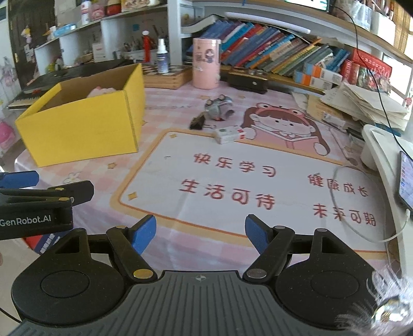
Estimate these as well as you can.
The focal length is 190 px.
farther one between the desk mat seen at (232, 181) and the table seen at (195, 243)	the desk mat
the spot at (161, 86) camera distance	22.2 inches
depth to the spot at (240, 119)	16.5 inches
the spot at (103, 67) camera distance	27.0 inches
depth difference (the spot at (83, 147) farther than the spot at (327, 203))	2.0 inches
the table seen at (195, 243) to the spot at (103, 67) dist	33.0 inches
